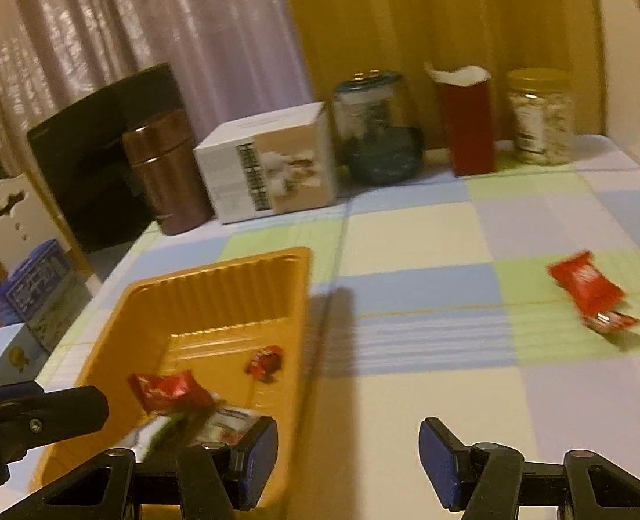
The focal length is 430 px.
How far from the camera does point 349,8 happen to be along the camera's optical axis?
61.3cm

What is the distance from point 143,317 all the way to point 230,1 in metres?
1.36

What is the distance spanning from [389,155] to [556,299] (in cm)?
33.8

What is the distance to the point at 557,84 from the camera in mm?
524

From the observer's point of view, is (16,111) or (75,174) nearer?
(75,174)

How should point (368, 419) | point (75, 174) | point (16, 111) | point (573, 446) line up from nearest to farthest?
point (573, 446) → point (368, 419) → point (75, 174) → point (16, 111)

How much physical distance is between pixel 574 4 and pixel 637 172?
29.8 cm

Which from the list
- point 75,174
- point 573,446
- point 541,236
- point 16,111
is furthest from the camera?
point 16,111

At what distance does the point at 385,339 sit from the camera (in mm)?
374

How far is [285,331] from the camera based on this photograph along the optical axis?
423 millimetres

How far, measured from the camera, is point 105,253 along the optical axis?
1047 mm

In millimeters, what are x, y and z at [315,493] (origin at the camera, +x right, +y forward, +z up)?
(-4, 263, -156)

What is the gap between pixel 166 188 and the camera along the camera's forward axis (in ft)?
2.21

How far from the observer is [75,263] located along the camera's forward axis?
1079mm

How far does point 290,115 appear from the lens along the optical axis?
64.2 centimetres

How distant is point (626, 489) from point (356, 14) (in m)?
0.71

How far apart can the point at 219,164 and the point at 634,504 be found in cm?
63.2

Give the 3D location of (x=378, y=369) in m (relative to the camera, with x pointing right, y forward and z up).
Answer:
(0.048, 0.345, -0.089)

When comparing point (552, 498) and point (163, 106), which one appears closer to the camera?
point (552, 498)

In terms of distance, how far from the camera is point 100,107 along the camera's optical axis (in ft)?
2.67

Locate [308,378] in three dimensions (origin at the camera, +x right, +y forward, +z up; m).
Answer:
(-0.010, 0.359, -0.100)

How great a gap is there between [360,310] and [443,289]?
0.08 meters

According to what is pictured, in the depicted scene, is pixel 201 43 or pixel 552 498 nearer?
pixel 552 498
